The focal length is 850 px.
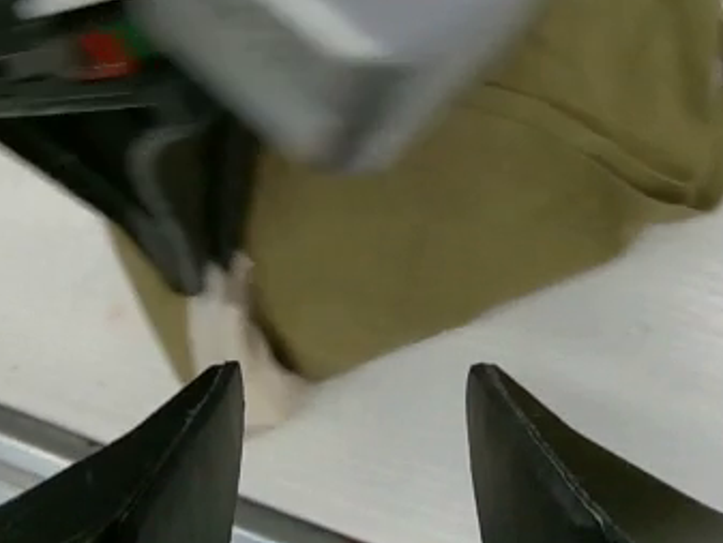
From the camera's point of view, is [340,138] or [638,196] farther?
[638,196]

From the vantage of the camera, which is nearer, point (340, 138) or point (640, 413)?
point (340, 138)

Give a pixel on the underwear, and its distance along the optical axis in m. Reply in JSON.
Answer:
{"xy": [515, 181], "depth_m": 0.236}

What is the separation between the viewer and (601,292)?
23.9 centimetres

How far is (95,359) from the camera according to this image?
0.951 ft

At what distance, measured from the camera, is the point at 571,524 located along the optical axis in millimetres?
84

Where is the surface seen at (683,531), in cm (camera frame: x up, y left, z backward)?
(-2.3, -2.8, -7.5)

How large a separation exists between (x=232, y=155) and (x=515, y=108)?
78 mm

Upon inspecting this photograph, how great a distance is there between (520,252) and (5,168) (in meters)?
0.172

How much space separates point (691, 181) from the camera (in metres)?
0.224

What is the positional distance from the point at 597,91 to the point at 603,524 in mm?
168

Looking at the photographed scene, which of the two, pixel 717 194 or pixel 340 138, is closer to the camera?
pixel 340 138

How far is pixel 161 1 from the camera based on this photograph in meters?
0.114

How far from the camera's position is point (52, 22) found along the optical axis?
134mm

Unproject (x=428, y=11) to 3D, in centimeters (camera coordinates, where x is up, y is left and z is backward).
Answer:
(3.0, -0.8, -9.7)

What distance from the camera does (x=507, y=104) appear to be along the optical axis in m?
0.231

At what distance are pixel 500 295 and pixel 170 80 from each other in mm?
130

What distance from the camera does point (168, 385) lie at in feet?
0.934
